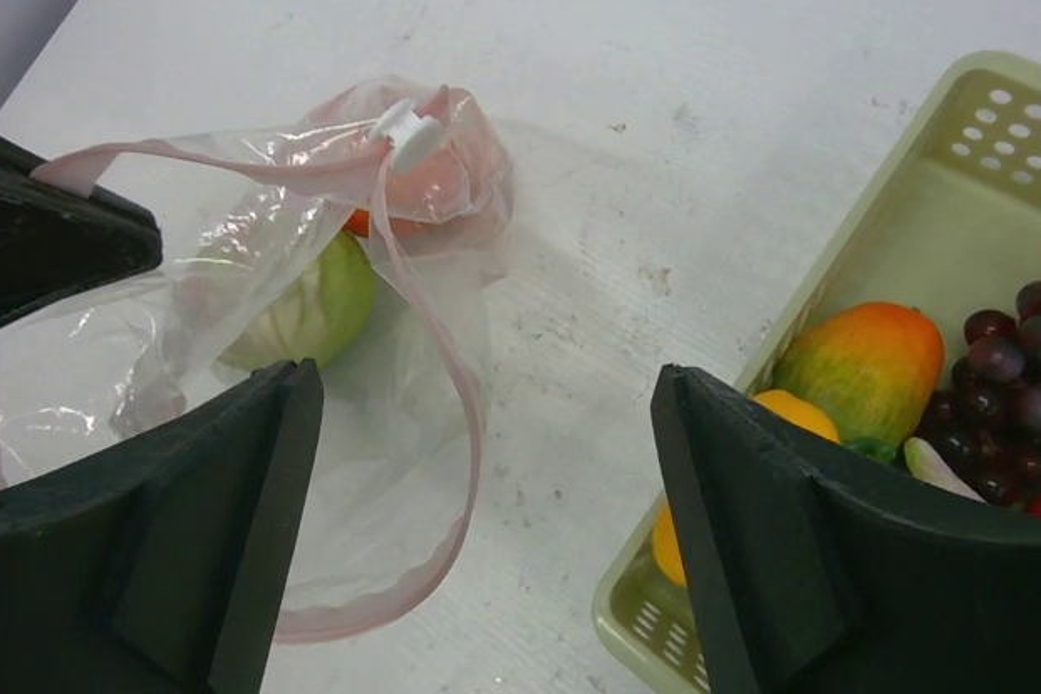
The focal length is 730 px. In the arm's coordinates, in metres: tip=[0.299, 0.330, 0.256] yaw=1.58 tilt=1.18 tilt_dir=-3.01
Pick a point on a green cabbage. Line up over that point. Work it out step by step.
Green cabbage: at (314, 317)
Going straight down, the gripper lands at: (620, 456)
Gap right in the image ≈ -0.141 m
Gap up in the image ≈ 0.066 m
Image right, in the arm's axes = (cos(yaw), sin(yaw)) = (cos(1.58), sin(1.58)) = (-0.009, 1.000)
Image up, in the arm's axes = (-sin(yaw), cos(yaw)) = (-1.000, -0.009)
Move = gap right · image right + gap up · image up = -0.141 · (-0.009, 1.000) + 0.066 · (-1.000, -0.009) = (-0.065, -0.142) m
New position = tip + move = (0.299, 0.330) + (-0.065, -0.142) = (0.234, 0.188) m
Distance to move = √((-0.065)² + (-0.142)²) = 0.156 m
Lined up already (within 0.02 m)? 0.156 ≥ 0.02, so no
